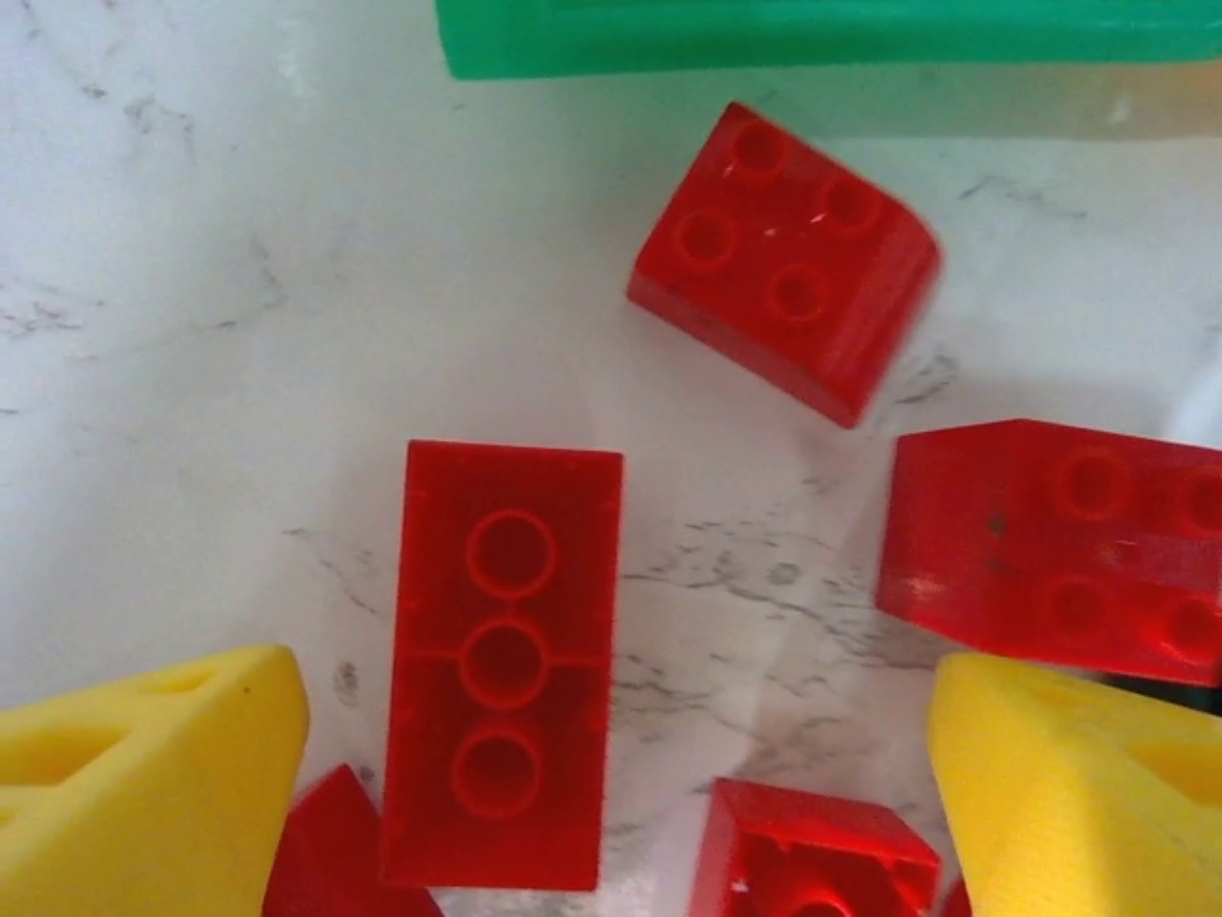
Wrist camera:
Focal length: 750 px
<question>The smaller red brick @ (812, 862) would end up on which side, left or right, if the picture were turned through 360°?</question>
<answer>right</answer>
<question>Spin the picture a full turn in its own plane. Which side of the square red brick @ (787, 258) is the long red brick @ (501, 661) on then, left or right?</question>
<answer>left</answer>
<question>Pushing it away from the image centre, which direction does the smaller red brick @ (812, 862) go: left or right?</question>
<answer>right</answer>
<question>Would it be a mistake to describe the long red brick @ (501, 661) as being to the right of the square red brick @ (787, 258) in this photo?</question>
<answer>yes</answer>
